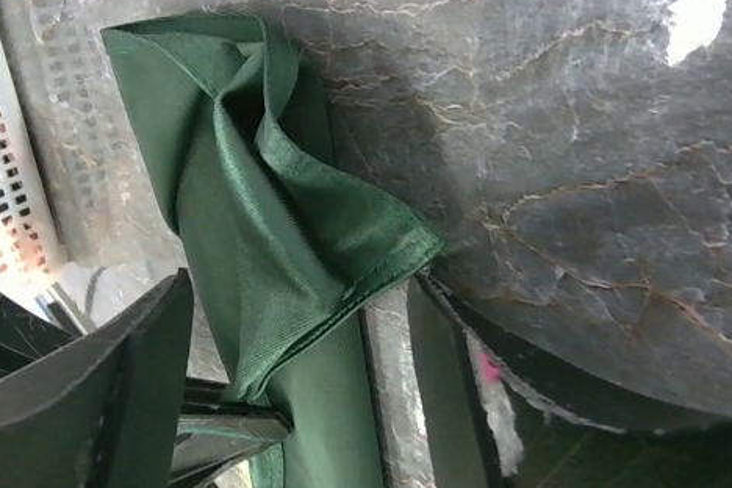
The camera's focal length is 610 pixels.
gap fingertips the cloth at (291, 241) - 1.4 centimeters
